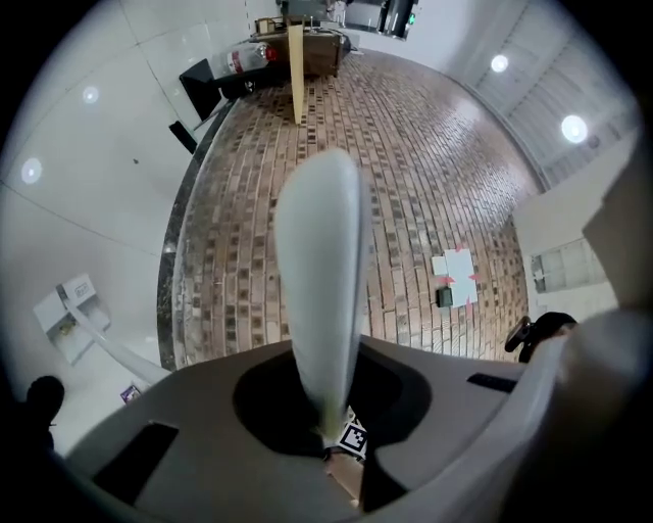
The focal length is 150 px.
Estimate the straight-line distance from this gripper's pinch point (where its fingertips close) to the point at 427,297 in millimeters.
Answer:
687

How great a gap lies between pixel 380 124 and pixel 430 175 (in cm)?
54.0

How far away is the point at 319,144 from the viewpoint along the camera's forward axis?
78.2 cm

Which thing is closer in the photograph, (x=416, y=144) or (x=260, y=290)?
(x=260, y=290)

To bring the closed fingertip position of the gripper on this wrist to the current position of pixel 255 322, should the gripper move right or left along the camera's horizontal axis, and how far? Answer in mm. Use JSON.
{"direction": "left", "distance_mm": 295}

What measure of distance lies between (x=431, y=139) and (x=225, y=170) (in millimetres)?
1486

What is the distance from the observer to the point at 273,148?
75.5 centimetres

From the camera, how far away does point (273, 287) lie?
1.939ft

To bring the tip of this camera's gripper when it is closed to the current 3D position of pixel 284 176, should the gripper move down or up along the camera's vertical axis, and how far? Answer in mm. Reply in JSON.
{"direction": "up", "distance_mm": 472}

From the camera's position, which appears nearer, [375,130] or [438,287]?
[438,287]

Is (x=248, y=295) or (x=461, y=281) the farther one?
(x=461, y=281)

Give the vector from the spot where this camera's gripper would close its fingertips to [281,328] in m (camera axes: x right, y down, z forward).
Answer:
(-0.190, 0.219, 0.447)

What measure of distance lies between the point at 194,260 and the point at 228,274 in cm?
20.3

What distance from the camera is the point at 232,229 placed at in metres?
0.63

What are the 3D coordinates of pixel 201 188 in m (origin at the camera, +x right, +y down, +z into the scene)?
(-0.698, -0.389, 0.668)

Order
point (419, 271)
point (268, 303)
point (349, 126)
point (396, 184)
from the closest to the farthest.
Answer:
point (268, 303) < point (419, 271) < point (396, 184) < point (349, 126)

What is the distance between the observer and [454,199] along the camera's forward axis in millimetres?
769

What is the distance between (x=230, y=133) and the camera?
777 mm

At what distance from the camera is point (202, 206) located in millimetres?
645

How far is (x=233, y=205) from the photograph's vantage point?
657 mm

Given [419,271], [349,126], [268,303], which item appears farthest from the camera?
[349,126]

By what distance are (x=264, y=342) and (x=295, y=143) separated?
1.04 m

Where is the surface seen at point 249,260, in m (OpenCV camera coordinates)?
(-0.329, 0.010, 0.607)

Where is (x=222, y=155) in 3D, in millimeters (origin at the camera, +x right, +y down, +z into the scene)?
(-637, -627, 727)

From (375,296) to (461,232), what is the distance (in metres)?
0.66

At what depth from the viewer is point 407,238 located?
68.0 centimetres

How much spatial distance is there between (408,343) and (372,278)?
33.0 cm
